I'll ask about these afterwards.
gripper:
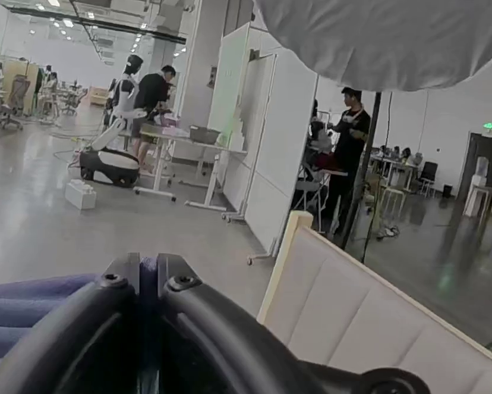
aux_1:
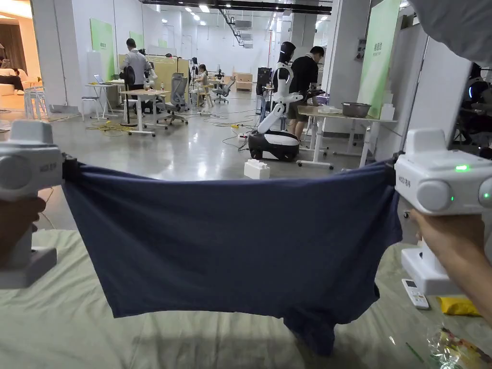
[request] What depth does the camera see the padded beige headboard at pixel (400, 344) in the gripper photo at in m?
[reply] 0.59 m from the camera.
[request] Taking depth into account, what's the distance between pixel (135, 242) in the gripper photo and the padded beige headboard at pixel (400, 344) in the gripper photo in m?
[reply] Straight line: 2.25 m.
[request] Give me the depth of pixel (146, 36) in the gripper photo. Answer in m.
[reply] About 6.31 m from the camera.
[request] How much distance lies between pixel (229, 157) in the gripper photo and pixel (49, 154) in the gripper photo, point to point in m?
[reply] I get 2.52 m.
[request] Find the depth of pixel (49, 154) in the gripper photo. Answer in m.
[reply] The depth is 4.12 m.
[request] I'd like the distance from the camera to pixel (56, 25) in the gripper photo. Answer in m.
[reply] 5.64 m or so.
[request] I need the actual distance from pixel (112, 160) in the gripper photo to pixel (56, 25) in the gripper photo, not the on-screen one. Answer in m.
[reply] It comes to 4.46 m.
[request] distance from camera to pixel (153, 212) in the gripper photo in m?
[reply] Somewhere near 3.30 m.
